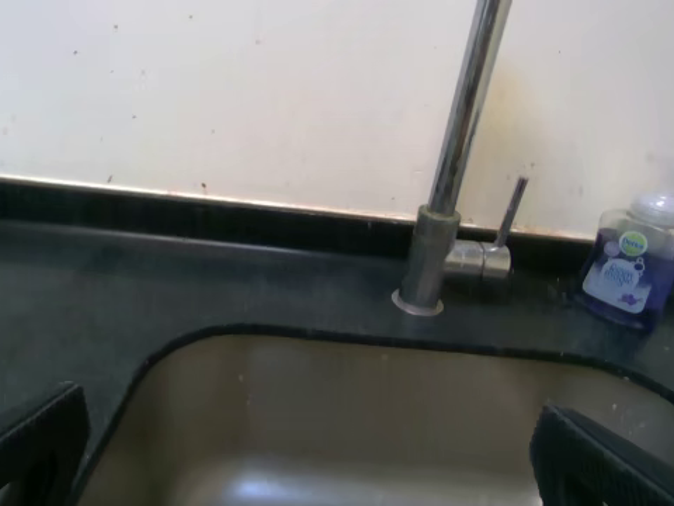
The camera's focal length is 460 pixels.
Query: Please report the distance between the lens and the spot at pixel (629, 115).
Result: 0.495 m
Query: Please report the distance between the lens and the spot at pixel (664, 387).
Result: 0.390 m
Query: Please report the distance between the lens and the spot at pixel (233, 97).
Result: 0.450 m
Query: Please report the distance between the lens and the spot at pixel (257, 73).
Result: 0.442 m
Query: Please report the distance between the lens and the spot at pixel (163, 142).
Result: 0.463 m
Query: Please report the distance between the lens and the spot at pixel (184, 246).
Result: 0.478 m
